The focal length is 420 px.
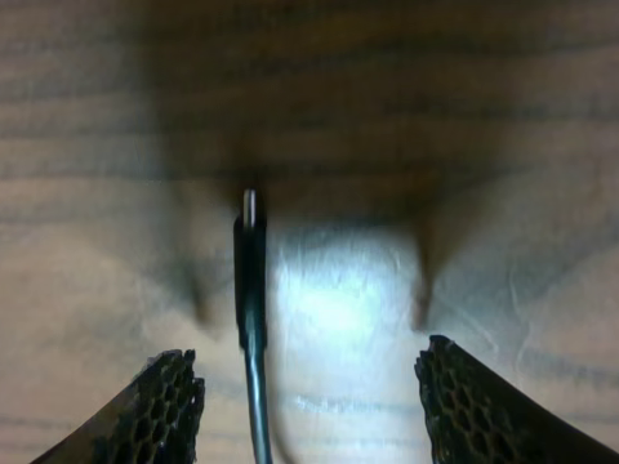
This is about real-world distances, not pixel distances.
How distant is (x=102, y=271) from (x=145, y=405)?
0.041 metres

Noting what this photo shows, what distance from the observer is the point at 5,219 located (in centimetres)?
9.2

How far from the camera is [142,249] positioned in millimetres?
94

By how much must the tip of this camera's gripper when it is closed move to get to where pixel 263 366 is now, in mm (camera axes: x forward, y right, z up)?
(15, -8, -1)

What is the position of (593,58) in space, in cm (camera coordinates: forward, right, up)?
(7.1, 4.7, 2.9)

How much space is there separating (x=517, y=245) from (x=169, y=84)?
7.7 cm

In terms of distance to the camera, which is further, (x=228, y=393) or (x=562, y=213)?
(x=228, y=393)

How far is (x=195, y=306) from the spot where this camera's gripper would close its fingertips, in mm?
30

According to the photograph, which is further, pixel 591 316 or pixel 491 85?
pixel 591 316

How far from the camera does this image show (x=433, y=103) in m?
0.076

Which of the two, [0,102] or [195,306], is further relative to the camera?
[195,306]

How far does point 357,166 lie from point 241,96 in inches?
1.01

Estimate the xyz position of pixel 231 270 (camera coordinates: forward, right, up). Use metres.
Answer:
(0.096, -0.018, -0.009)

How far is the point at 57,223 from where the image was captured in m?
0.092

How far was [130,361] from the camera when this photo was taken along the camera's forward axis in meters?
0.113

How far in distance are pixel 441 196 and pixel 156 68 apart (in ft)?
0.195

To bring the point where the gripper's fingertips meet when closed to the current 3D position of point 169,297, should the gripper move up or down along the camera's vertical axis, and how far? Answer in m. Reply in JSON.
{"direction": "up", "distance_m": 0.018}

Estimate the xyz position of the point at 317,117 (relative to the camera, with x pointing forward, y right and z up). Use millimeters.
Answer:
(78, 1, 21)

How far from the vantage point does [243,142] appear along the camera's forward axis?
81mm

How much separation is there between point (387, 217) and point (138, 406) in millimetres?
58

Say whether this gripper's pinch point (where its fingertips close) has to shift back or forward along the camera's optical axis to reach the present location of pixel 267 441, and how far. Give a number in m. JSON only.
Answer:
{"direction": "forward", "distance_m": 0.029}

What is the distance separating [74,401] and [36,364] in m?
0.017

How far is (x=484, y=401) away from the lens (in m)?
0.067

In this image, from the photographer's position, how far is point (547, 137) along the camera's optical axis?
7.7cm

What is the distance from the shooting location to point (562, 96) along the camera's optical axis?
74 mm
